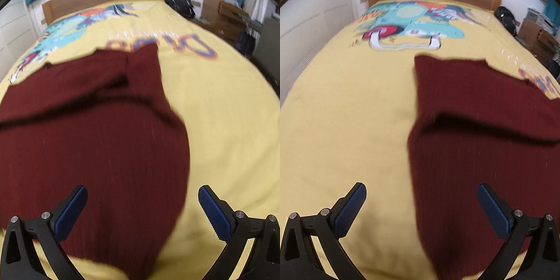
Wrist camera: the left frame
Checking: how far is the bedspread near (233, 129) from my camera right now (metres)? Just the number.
0.192

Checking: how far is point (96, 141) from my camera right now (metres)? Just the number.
0.183

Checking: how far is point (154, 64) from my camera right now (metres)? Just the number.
0.243

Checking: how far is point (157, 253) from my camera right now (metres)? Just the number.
0.115

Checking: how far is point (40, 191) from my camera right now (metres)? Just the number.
0.151

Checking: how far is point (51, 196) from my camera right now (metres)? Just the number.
0.148

